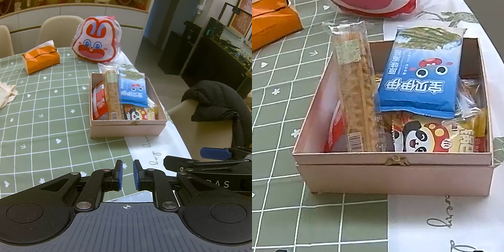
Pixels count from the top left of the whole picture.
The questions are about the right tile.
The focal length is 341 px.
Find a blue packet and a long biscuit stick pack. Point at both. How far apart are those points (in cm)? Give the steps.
Blue packet: pixel (420, 75), depth ≈ 37.0 cm
Long biscuit stick pack: pixel (356, 86), depth ≈ 34.8 cm
Gap across the image ≈ 7.3 cm
Depth gap = 37.0 - 34.8 = 2.2 cm
Straight-line distance = sqrt(gap across the image^2 + depth gap^2) = sqrt(7.3^2 + 2.2^2) = 7.6 cm
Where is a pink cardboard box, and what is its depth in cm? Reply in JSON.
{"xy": [398, 178], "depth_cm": 33.8}
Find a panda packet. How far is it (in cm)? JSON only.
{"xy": [418, 136], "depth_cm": 35.2}
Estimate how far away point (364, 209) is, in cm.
36.0
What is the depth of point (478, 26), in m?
0.515
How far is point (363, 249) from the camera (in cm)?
33.2
